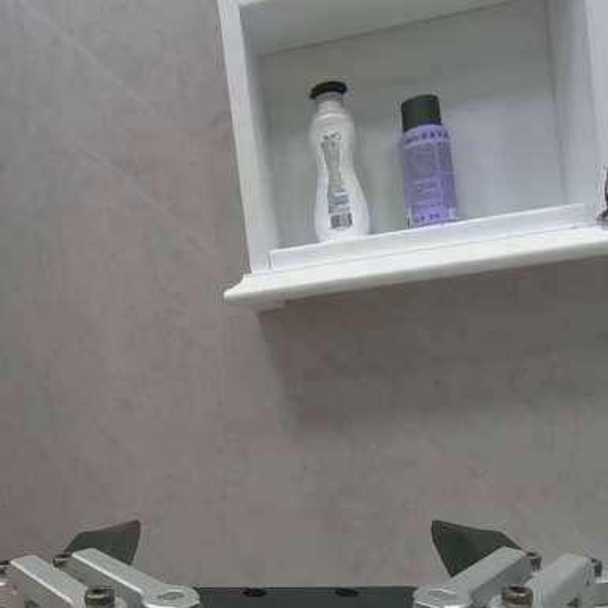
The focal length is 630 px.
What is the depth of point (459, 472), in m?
0.61
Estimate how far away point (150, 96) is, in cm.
65.2
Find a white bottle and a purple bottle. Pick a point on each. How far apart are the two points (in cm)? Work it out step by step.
White bottle: pixel (342, 210), depth ~ 55.5 cm
Purple bottle: pixel (427, 165), depth ~ 54.4 cm
Gap across the image ~ 8.2 cm
Depth gap = 55.5 - 54.4 = 1.1 cm
Straight-line distance = sqrt(gap across the image**2 + depth gap**2) = sqrt(8.2**2 + 1.1**2) = 8.3 cm
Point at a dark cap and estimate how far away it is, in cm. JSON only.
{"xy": [419, 110], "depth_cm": 54.5}
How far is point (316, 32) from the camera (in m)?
0.58
